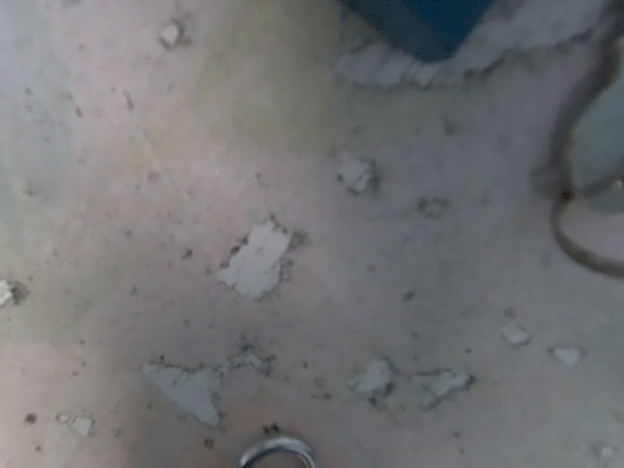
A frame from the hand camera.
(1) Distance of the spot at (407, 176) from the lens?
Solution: 7.4 centimeters.
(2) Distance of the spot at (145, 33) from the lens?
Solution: 6.1 centimeters.
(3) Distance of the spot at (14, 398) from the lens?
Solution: 7.0 centimeters.
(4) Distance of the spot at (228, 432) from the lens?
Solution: 8.0 centimeters.
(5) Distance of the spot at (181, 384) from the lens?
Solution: 7.5 centimeters.
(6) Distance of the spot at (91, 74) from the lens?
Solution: 6.1 centimeters.
